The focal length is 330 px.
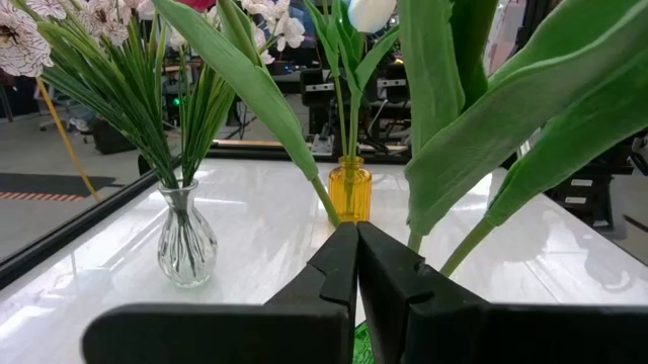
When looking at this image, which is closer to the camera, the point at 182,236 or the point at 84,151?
the point at 182,236

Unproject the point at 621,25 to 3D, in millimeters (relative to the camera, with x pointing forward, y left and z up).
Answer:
(59, -54, 29)

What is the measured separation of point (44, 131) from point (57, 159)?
1.315 metres

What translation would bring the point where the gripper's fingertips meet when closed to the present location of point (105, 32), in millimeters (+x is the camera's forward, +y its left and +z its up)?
(117, 165, 126)

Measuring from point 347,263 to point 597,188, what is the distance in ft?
3.018

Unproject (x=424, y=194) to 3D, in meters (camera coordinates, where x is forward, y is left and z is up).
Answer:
(0.100, -0.030, -0.003)

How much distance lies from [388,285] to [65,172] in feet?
12.141

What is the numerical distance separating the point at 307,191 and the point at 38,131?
16.659ft

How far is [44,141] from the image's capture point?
3764 millimetres

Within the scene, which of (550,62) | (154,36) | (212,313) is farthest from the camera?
(154,36)

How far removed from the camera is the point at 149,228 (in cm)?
46.3

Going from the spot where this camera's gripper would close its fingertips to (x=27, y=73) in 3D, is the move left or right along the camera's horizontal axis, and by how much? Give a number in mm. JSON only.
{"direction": "left", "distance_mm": 140}

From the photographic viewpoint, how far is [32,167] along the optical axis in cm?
302.8

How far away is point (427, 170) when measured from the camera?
9.3 centimetres

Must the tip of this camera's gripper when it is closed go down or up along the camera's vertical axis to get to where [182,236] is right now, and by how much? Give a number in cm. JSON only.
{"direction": "down", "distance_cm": 3.3}

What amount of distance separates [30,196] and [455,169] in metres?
3.316

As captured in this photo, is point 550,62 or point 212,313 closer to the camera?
point 212,313

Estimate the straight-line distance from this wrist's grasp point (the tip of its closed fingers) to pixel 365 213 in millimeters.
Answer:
375

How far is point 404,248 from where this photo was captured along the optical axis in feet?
0.274

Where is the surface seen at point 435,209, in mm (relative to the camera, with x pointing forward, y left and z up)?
(104, -35, -8)

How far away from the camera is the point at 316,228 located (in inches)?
18.59

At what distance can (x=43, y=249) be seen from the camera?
394 millimetres

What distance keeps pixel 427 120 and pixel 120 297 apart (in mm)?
368

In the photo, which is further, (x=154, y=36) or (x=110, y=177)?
(x=110, y=177)

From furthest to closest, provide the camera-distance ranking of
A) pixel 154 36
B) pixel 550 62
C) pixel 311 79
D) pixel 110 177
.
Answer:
pixel 110 177 > pixel 311 79 > pixel 154 36 > pixel 550 62

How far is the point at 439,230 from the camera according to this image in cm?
47.0

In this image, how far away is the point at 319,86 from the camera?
57.0 cm
